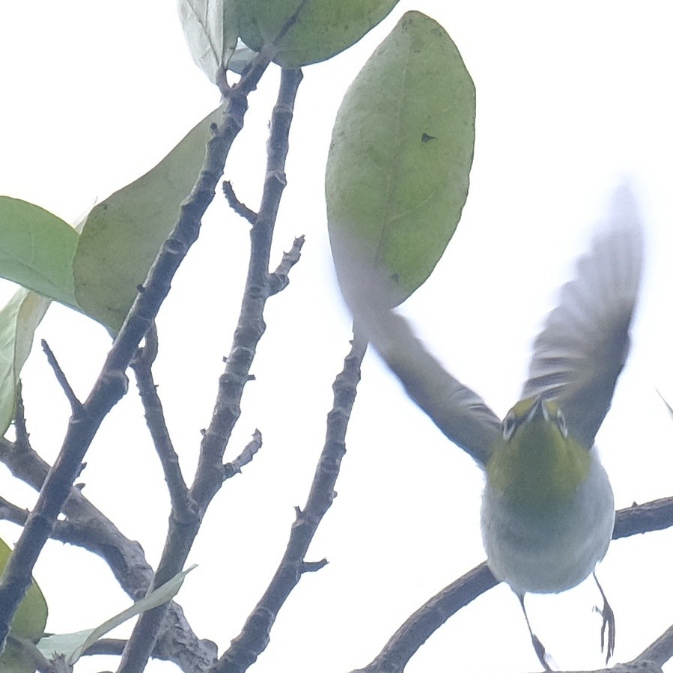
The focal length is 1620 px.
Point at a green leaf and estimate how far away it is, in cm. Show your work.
Pixel: (400, 159)
Edges: (378, 292), (425, 16)
Apparent size = sqrt((425 - 378)**2 + (292 - 16)**2) = 280 px
Real size ~ 8.0 cm
Depth = focal length * real size / apparent size = 1620 * 8.0 / 280 = 46.3 cm
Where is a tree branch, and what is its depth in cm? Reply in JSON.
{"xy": [203, 484], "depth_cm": 42.2}
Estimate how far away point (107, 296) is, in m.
0.423
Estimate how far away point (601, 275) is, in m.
0.639
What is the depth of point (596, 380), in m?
0.668
